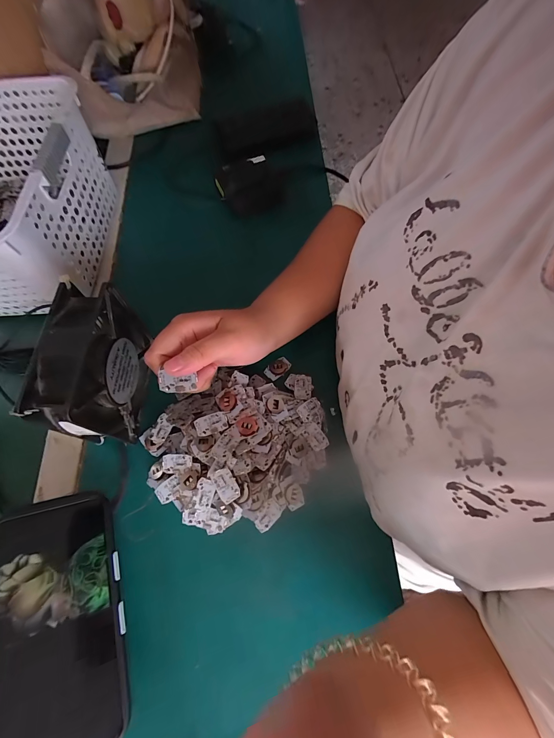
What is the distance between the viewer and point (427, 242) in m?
0.210

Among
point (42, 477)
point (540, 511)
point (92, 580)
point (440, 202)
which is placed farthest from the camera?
point (42, 477)

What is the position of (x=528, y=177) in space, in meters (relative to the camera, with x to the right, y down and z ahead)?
(0.132, -0.101, 0.164)

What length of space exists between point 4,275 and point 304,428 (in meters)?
0.333

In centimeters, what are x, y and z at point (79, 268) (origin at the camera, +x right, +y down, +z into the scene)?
(-23.5, -12.0, 37.1)

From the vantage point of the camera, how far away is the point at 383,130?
1663 millimetres

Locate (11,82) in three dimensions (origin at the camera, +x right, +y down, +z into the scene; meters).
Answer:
(-0.306, -0.330, 0.359)

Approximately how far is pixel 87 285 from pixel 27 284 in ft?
0.218

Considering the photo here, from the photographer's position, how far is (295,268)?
0.330 meters

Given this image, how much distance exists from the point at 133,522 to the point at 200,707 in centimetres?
14.9

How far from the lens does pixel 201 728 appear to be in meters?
0.236

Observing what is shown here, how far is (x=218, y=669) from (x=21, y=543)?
18.6cm

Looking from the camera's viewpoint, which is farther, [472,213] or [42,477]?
[42,477]

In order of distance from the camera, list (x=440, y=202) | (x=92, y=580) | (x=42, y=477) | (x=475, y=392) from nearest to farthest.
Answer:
(x=475, y=392) < (x=440, y=202) < (x=92, y=580) < (x=42, y=477)

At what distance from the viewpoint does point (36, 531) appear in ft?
0.818

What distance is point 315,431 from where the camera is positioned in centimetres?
31.7

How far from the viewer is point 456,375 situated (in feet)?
0.639

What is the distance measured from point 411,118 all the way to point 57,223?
35.4 centimetres

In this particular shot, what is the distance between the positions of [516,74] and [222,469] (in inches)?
12.91

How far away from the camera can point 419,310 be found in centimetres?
22.1

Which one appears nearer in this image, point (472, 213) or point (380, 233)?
point (472, 213)

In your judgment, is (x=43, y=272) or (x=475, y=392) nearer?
(x=475, y=392)

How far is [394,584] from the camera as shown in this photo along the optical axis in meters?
0.263
